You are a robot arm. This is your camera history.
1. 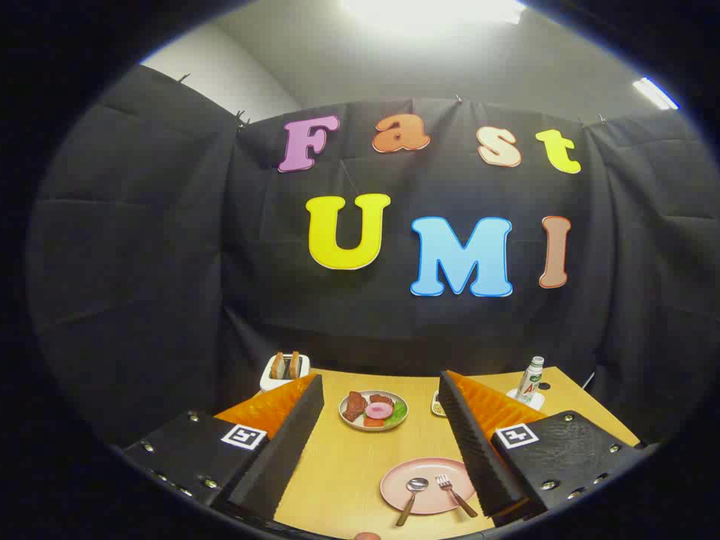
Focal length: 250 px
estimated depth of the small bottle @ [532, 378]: 0.519 metres
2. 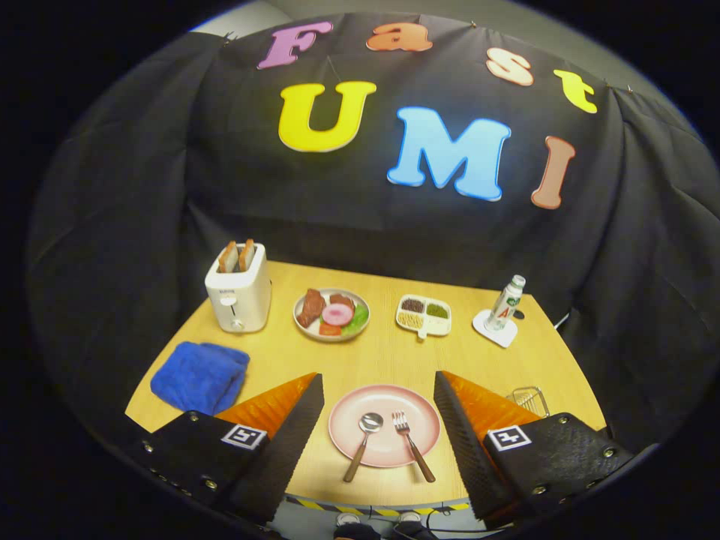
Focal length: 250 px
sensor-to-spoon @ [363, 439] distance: 0.323 metres
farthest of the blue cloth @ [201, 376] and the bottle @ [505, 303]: The bottle
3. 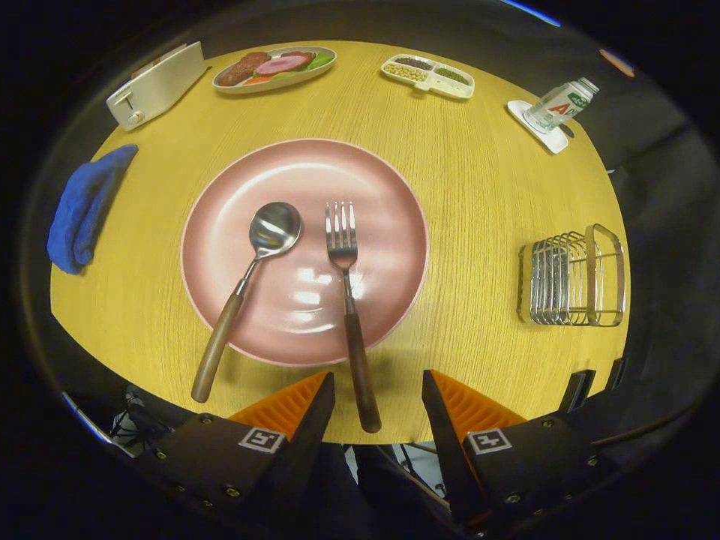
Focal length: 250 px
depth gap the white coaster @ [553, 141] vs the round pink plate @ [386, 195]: 0.078 metres
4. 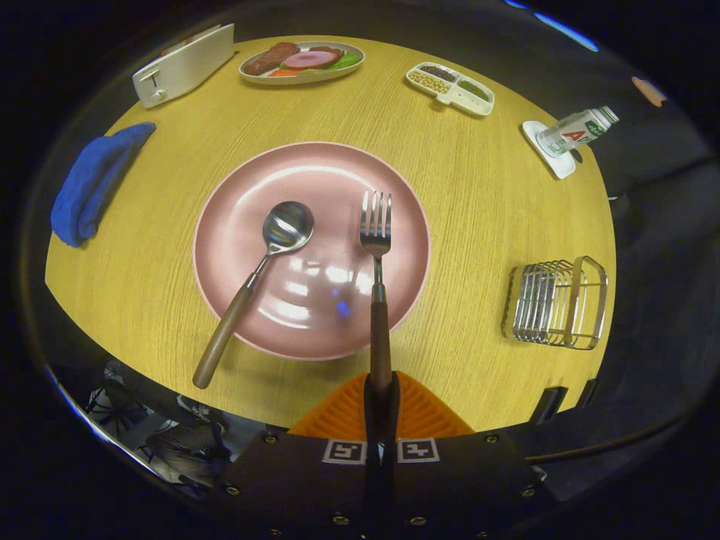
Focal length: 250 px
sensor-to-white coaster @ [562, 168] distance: 0.312 metres
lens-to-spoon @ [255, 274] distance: 0.190 metres
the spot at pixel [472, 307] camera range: 0.244 metres
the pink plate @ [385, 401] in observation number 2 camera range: 0.401 metres
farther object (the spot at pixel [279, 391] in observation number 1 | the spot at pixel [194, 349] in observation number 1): The spot at pixel [194, 349] in observation number 1
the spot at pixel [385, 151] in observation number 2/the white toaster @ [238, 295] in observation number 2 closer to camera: The white toaster @ [238, 295] in observation number 2
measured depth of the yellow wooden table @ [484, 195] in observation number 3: 0.246 metres
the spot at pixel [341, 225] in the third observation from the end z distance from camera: 0.766 metres
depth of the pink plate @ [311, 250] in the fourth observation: 0.215 metres
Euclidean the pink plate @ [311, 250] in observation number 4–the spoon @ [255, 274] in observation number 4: 0.056 metres
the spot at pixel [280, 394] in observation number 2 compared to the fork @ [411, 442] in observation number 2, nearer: The spot at pixel [280, 394] in observation number 2
